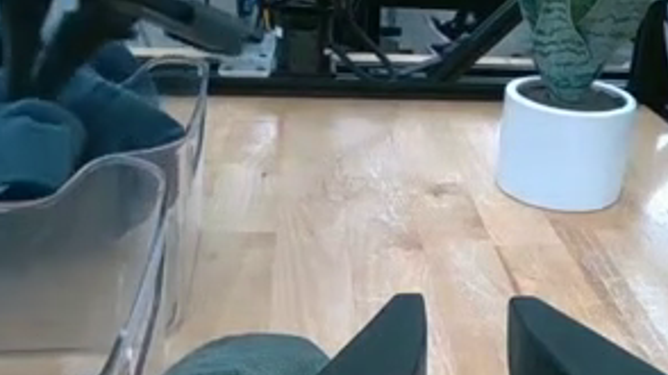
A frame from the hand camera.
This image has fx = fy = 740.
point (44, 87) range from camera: 382 millimetres.
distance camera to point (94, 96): 387 millimetres.
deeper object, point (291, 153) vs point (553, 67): Point (291, 153).
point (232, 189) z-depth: 553 millimetres.
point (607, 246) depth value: 490 millimetres.
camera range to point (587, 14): 481 millimetres.
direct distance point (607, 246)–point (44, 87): 361 millimetres.
